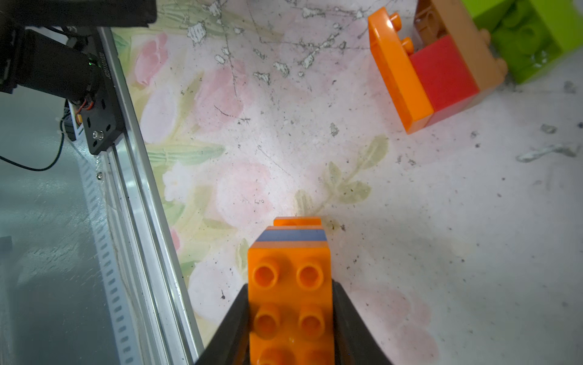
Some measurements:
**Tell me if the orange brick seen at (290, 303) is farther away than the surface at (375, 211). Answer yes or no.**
No.

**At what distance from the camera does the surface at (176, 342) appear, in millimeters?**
214 mm.

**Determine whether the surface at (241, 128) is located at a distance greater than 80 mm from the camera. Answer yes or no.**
Yes.

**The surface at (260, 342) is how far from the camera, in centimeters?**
7.5 cm.

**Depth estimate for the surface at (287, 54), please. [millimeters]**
172 mm.

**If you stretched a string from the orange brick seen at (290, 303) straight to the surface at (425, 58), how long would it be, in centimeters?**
12.5 cm.

